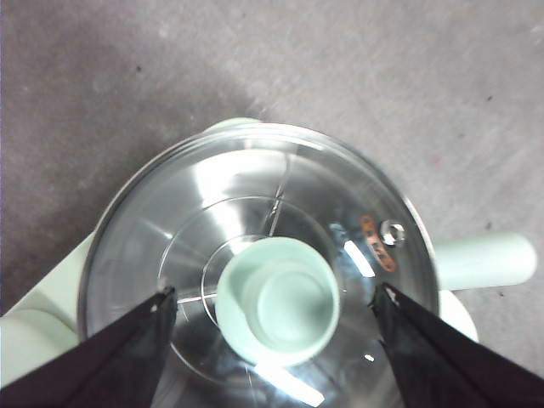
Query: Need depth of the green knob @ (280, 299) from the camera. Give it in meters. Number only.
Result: 0.128
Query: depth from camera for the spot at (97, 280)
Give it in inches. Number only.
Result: 6.4
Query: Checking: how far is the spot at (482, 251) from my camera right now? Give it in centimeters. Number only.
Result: 22.2
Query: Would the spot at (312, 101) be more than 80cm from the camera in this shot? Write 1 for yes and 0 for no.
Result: 0
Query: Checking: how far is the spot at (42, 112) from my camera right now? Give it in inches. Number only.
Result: 11.8
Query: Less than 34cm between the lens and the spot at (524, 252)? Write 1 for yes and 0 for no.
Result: 1
